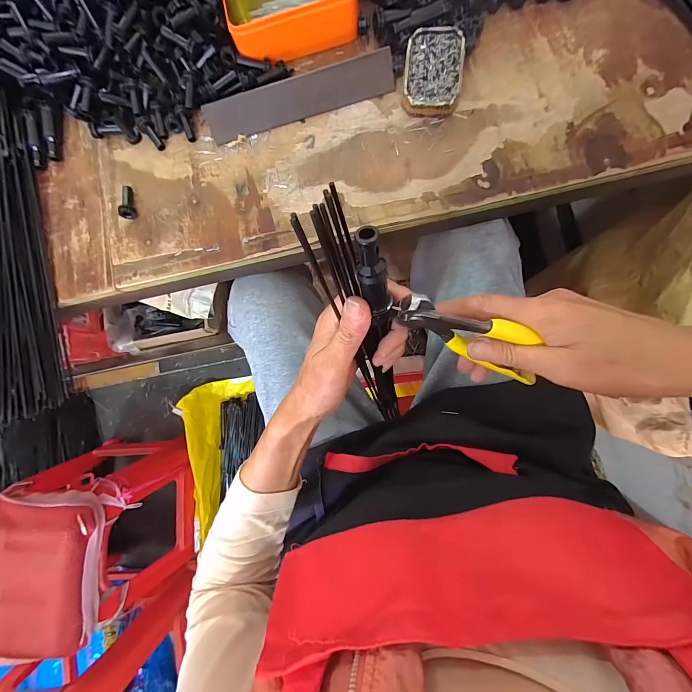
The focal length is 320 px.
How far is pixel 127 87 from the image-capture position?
37.4 centimetres

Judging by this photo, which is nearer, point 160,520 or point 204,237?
point 204,237

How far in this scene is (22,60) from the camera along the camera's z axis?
376mm

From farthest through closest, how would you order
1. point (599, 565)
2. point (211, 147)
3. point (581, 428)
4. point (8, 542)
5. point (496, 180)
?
point (8, 542) → point (581, 428) → point (211, 147) → point (496, 180) → point (599, 565)

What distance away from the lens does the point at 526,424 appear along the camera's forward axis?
1.355ft

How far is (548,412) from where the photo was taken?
408 mm

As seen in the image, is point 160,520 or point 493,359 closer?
point 493,359

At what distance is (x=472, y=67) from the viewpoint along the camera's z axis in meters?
0.36

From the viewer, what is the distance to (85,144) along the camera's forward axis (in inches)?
15.92

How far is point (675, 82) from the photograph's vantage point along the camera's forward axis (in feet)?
1.09

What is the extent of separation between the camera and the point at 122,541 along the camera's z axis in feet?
3.52

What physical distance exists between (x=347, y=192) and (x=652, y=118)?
1.060 feet

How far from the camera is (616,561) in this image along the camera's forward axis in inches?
7.19

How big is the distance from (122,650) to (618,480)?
4.422ft

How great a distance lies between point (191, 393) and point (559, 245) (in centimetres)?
120.9

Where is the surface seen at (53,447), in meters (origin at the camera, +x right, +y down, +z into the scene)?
(-0.974, 0.338, 1.069)

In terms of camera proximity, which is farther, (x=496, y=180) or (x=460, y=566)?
(x=496, y=180)

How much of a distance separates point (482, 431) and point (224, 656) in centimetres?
36.1

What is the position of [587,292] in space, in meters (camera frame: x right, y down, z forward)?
(0.388, -0.085, 0.516)

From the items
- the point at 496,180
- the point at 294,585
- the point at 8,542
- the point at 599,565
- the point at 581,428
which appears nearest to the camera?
the point at 599,565

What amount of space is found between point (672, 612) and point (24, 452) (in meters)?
1.53

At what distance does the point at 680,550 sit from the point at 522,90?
0.43 meters

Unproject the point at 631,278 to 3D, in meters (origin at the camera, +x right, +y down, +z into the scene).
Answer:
(0.423, -0.101, 0.476)
